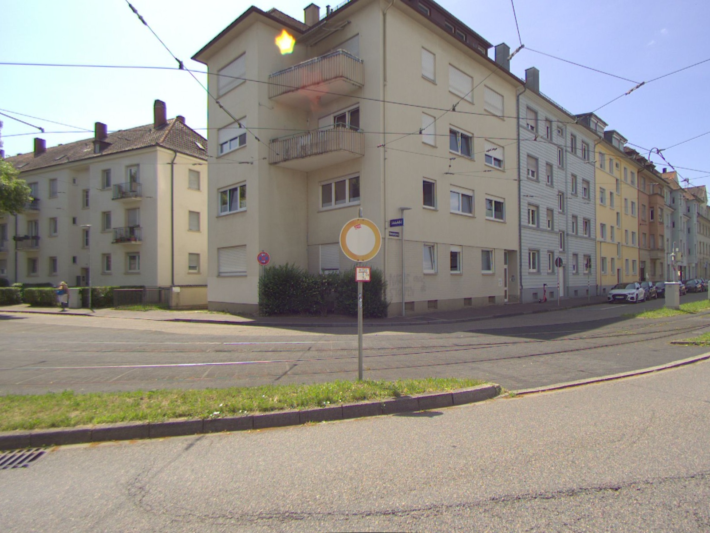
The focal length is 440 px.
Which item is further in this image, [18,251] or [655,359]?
[18,251]

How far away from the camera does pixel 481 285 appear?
24388 millimetres

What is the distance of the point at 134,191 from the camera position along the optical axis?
1177 inches

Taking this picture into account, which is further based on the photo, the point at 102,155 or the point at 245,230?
the point at 102,155

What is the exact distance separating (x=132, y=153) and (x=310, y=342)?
25942 mm

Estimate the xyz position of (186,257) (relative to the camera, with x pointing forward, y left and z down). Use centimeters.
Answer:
(3182, 1202, -62)

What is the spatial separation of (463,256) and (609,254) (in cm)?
2609

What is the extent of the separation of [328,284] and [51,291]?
64.6ft

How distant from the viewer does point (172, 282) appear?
25.5m

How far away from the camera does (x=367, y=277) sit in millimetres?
18245

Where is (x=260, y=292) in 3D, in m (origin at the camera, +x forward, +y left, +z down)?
(20.07, 4.26, 1.16)

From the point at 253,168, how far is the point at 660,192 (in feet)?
193

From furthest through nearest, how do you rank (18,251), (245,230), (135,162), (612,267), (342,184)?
1. (612,267)
2. (18,251)
3. (135,162)
4. (342,184)
5. (245,230)

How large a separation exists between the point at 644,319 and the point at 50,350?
18.5m

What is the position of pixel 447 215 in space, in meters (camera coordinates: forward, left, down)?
(22.17, -4.75, -2.52)

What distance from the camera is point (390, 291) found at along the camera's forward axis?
19.1 m

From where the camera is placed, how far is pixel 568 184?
33.7 m

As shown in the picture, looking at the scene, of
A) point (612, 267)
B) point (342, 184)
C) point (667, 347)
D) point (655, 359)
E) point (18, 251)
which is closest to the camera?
point (655, 359)

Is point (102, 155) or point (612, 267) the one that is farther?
point (612, 267)

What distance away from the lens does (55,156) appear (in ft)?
120

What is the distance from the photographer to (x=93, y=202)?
3252 cm

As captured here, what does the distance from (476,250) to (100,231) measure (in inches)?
1031

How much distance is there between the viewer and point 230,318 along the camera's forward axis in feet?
60.6
